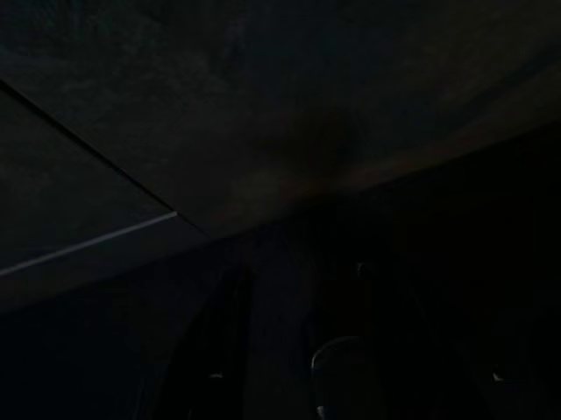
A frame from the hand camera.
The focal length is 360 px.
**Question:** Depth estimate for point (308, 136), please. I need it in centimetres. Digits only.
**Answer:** 24.0

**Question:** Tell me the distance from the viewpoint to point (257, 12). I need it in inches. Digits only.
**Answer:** 4.8

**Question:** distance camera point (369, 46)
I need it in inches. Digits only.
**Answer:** 6.4

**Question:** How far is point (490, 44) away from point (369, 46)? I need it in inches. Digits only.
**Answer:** 3.5

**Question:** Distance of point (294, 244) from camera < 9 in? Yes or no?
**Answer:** no

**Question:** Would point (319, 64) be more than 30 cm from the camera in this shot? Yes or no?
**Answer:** no

